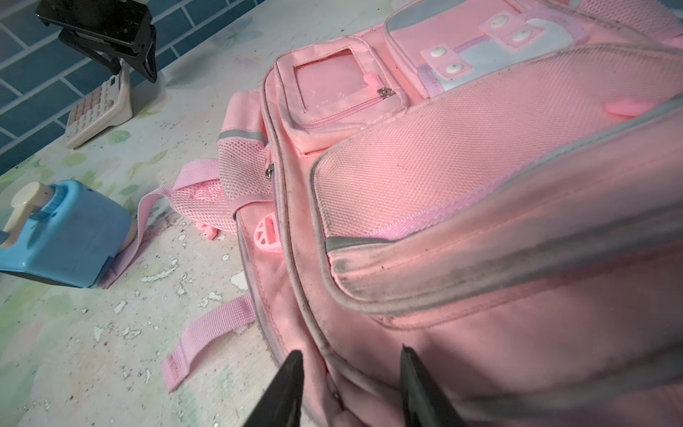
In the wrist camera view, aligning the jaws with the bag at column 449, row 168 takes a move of 63 millimetres right and 51 millimetres up.
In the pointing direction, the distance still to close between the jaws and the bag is 79 millimetres.
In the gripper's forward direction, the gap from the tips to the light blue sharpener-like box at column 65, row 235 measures 124 millimetres.
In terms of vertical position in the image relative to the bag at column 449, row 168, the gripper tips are further down.
